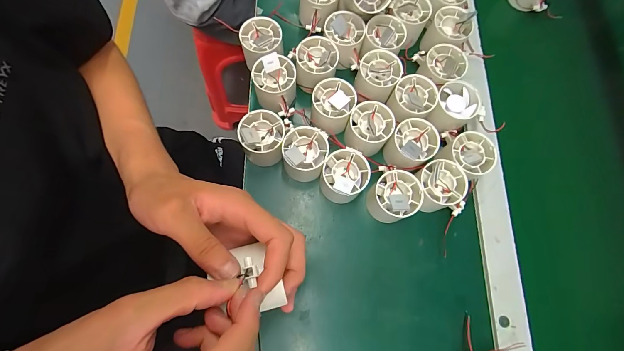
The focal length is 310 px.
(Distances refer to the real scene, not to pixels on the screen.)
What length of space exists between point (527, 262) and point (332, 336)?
21.03 inches

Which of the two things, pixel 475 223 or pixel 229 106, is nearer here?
pixel 475 223

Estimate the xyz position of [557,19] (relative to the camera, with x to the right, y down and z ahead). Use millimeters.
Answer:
(399, -253, 498)

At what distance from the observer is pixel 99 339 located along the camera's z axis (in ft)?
0.543

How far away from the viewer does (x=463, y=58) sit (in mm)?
398

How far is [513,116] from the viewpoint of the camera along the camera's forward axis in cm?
60.3

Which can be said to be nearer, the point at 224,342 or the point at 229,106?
the point at 224,342

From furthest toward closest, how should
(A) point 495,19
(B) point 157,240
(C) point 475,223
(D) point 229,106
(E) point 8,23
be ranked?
(D) point 229,106 > (A) point 495,19 > (C) point 475,223 > (B) point 157,240 > (E) point 8,23

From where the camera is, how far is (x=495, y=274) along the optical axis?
1.221 feet

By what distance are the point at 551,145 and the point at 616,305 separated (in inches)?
12.20

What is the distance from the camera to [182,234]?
21.0 cm

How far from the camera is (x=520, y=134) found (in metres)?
0.613

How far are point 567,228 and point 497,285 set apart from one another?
0.354 meters

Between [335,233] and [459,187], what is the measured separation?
0.504 feet

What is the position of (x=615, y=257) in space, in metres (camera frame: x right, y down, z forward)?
(0.553, 0.149, 0.557)

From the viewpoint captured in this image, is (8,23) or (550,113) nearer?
(8,23)

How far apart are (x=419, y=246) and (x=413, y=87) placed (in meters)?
0.198

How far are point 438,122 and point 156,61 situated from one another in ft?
3.102

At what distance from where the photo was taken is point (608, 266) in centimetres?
56.6

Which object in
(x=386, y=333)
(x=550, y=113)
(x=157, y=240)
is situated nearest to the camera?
(x=157, y=240)

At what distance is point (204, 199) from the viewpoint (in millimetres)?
225

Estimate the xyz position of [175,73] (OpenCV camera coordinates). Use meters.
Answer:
(-0.453, -0.337, 1.015)

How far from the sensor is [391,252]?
0.371 metres
